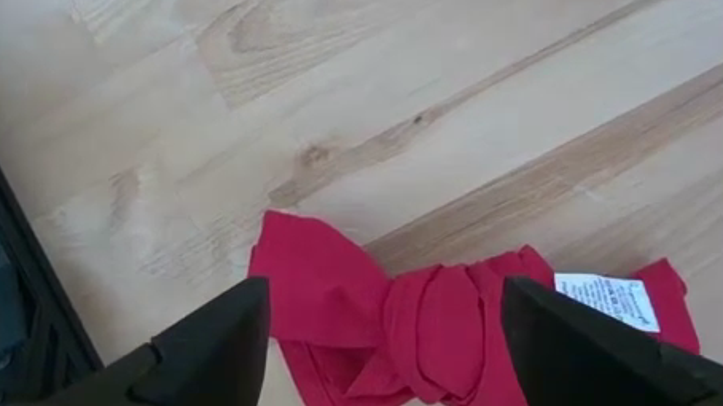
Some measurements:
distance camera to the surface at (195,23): 268 millimeters
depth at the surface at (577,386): 79 millimeters
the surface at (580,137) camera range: 263 millimeters
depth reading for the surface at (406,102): 266 millimeters
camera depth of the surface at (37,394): 225 millimeters
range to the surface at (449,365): 222 millimeters
